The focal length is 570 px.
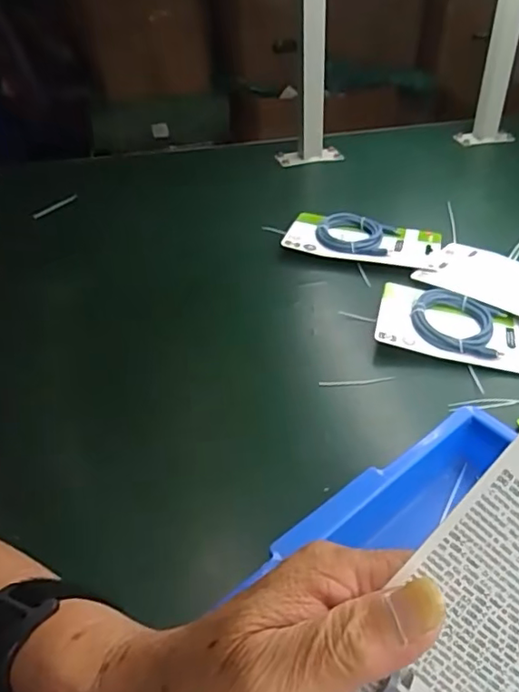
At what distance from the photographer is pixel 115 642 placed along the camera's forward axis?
0.734ft

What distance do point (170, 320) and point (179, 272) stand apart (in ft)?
0.278

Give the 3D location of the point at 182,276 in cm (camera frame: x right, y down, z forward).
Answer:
(-8.0, -7.7, 66.0)

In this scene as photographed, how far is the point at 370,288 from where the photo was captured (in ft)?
2.016

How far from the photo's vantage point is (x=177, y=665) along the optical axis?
0.190 meters

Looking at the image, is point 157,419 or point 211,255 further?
point 211,255

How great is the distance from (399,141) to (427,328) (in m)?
0.530

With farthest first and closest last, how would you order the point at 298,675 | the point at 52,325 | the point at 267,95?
the point at 267,95 > the point at 52,325 > the point at 298,675

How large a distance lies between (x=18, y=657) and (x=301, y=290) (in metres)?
0.449

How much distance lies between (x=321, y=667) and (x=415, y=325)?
1.346 ft

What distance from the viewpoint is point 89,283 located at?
64.9 centimetres

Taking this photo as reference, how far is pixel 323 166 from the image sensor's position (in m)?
0.889

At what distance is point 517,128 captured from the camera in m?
0.982

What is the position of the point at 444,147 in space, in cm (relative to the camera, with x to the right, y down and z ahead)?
(31.6, -33.7, 94.0)

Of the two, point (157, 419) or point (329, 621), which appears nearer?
point (329, 621)

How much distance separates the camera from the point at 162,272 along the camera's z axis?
0.671 meters

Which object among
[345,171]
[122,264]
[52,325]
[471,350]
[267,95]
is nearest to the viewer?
[471,350]

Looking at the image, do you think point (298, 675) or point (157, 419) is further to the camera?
point (157, 419)

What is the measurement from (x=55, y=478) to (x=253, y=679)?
409 mm

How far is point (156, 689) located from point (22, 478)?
39.0cm

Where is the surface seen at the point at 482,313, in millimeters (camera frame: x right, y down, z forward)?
(225, -33, 548)

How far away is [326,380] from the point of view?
1.663 feet

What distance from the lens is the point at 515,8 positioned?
821mm
